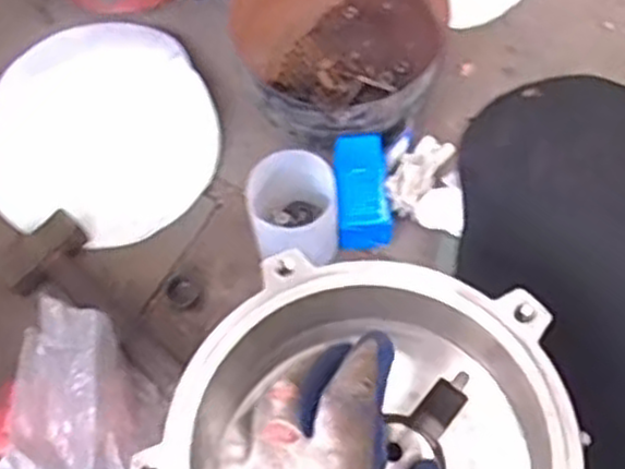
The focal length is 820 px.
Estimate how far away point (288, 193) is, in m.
0.861
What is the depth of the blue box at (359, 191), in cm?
92.1
